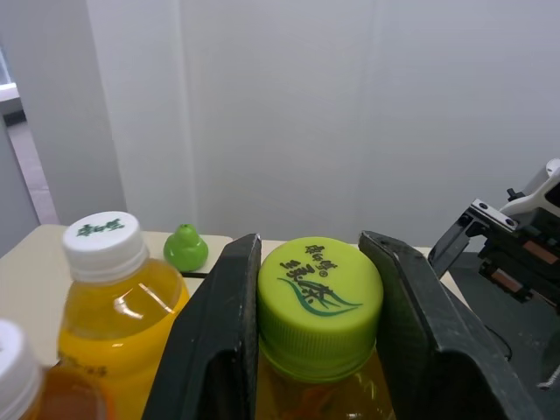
**Question:** If the yellow bottle at (127,297) and the green cap at (319,289) swapped places, would the yellow bottle at (127,297) end up farther right in the picture?
**Answer:** yes

**Question:** Which way does the yellow bottle at (127,297) travel if it's shoved outward, away from the photo's middle, left or right?
**Answer:** left

**Question:** If two balls were rolled at equal speed straight from the camera, one to the green cap at (319,289) and one to the yellow bottle at (127,297), which object would be hit first, the yellow bottle at (127,297) or the green cap at (319,289)?
**Answer:** the green cap

